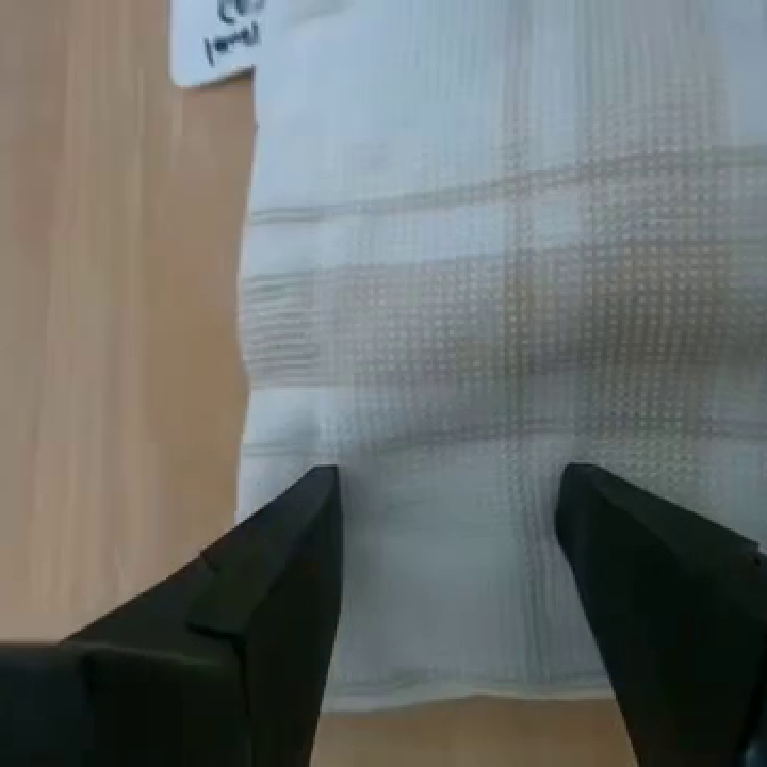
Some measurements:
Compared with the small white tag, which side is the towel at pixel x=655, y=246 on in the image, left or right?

right

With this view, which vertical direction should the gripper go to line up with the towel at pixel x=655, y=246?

up

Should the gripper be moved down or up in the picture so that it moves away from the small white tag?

down

